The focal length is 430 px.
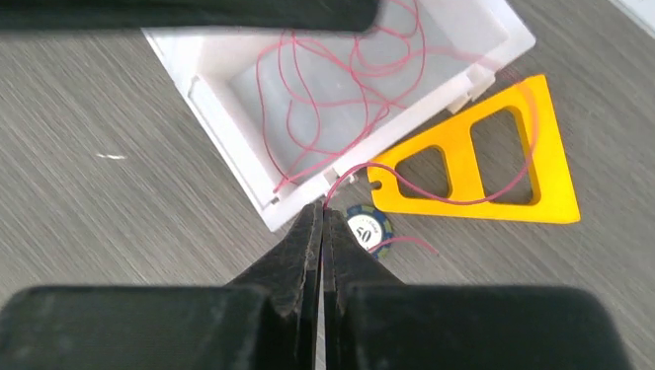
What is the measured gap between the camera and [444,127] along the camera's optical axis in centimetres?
27.6

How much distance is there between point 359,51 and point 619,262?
0.221 m

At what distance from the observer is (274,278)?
8.5 centimetres

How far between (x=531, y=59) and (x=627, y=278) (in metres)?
0.156

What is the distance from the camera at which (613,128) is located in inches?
10.87

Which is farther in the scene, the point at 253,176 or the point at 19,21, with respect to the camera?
the point at 253,176

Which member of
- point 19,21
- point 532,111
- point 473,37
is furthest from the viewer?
point 532,111

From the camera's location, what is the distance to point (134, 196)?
12.64 inches

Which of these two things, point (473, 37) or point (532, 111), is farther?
point (532, 111)

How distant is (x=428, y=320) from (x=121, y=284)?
337mm

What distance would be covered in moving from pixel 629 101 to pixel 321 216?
254mm

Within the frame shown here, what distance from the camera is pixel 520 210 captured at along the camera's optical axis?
0.879 feet

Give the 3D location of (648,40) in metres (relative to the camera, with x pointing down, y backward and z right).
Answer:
(-0.095, -0.274, 0.212)

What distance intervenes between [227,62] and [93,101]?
0.125 m

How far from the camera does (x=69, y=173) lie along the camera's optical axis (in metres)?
0.329

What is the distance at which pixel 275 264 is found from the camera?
93 millimetres

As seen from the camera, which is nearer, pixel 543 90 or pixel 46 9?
pixel 46 9

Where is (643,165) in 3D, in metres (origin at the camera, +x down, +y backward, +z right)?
(-0.013, -0.273, 0.206)

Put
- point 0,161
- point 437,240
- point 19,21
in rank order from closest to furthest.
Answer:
point 19,21 → point 437,240 → point 0,161

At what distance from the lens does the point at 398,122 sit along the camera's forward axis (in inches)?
8.59

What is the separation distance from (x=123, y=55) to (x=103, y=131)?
61 millimetres

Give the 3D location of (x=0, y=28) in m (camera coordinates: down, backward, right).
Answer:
(-0.024, -0.065, -0.051)

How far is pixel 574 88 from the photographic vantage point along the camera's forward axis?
0.917ft
